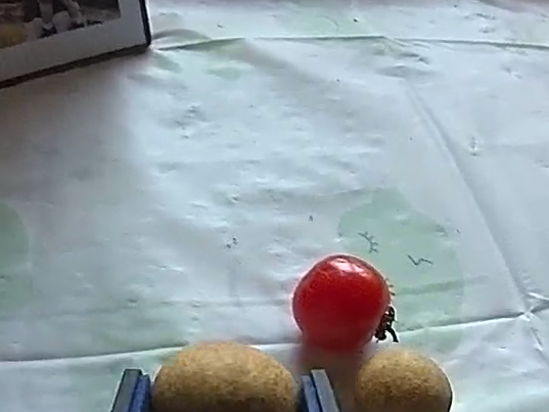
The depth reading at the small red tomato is 18.1 cm.
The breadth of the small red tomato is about 2.9 cm.
